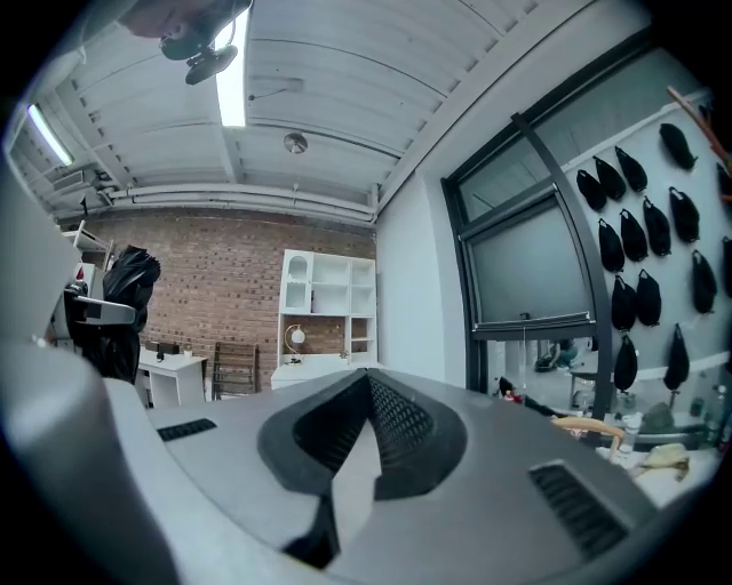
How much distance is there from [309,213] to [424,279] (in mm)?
1668

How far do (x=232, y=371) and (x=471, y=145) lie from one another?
129.08 inches

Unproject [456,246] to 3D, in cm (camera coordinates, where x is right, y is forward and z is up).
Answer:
(76.4, 140.3, 36.5)

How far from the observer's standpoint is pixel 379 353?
2140 millimetres

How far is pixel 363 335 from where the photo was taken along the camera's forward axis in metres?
2.156

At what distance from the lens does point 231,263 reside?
5.630 ft

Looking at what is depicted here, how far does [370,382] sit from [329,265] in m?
2.027

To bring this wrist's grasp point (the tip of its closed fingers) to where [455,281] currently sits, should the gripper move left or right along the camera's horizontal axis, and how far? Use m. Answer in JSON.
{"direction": "right", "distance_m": 0.713}

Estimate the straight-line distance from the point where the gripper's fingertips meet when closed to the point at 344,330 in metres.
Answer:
1.943

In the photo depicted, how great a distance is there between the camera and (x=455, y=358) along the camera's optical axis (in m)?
1.186

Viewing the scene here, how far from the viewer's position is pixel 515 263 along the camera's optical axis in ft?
3.318

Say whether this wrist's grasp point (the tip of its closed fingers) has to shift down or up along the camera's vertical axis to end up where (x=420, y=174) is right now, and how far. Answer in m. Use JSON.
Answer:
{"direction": "up", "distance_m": 1.205}

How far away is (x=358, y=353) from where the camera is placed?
6.578 feet

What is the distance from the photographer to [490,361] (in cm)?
128.8

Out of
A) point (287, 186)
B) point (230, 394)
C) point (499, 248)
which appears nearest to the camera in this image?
point (499, 248)

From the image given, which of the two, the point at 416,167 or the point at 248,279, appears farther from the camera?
the point at 248,279

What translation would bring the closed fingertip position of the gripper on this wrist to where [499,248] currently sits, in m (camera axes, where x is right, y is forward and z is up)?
(1.003, 1.027, 0.355)

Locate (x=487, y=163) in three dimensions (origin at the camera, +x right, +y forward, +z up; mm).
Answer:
(1100, 1219, 1157)

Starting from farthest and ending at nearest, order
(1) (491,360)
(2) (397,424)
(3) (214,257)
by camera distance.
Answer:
(3) (214,257), (1) (491,360), (2) (397,424)

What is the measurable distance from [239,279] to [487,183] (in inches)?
109.02

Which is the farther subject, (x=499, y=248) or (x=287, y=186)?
(x=287, y=186)

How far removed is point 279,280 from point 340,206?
1142 millimetres

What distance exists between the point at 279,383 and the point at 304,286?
93.8 centimetres

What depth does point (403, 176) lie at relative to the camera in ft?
5.619

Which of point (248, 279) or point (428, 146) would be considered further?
point (248, 279)

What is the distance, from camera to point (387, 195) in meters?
2.026

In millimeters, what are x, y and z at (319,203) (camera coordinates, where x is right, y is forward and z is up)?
(-612, 1941, 1023)
